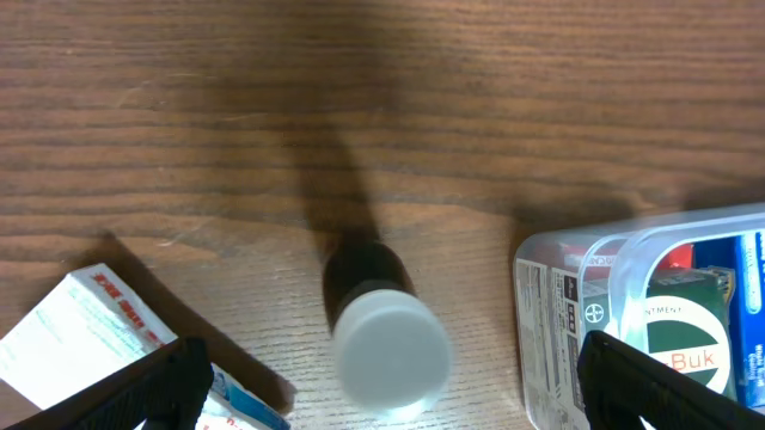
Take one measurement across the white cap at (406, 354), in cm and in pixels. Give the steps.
Real span: about 2.8 cm
Opposite edges: (335, 354), (451, 354)
Span in the image = 451 - 335 = 116 px
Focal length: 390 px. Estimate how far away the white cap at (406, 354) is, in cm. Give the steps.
Depth = focal length * real span / span in the image = 390 * 2.8 / 116 = 9.4 cm
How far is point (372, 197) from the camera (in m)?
0.203
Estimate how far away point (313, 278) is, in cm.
19.9
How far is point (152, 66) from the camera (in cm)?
18.7
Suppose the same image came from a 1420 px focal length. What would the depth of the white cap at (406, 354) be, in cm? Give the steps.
Depth = focal length * real span / span in the image = 1420 * 2.8 / 116 = 34.3 cm
